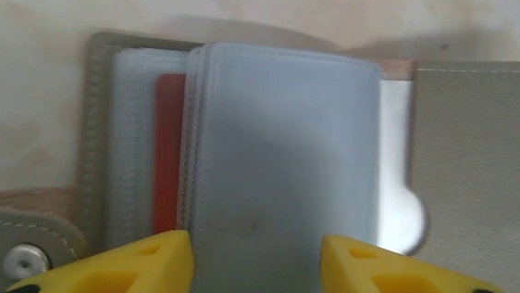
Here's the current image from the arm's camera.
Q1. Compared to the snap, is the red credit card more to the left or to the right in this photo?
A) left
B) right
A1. B

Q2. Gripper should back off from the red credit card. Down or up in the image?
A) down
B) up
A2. A

